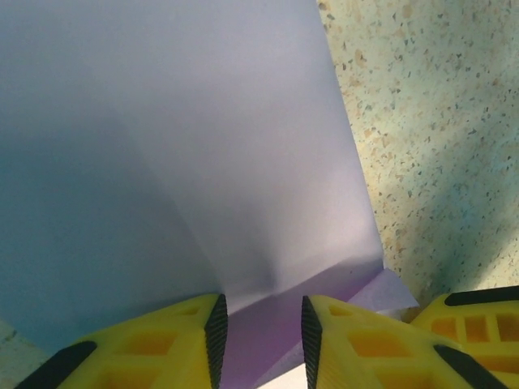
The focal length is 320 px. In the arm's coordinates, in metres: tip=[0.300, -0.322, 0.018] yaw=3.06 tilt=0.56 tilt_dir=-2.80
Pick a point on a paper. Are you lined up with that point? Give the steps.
Paper: pixel (179, 160)
Going straight down, the gripper lands at: (253, 298)
Gap right in the picture ≈ -0.020 m
Gap up in the picture ≈ 0.046 m
Picture right, in the arm's axes = (cos(yaw), sin(yaw)) = (cos(3.06), sin(3.06)) = (-0.997, 0.082)
Picture up, in the arm's axes = (-sin(yaw), cos(yaw)) = (-0.082, -0.997)
Move = gap right × picture right + gap up × picture up = -0.020 × (-0.997, 0.082) + 0.046 × (-0.082, -0.997) = (0.016, -0.048) m
Target = tip + move = (0.300, -0.322) + (0.016, -0.048) = (0.316, -0.370) m
Distance to move = √(0.016² + (-0.048)²) = 0.051 m
Lined up (within 0.02 m)? 0.051 ≥ 0.02, so no
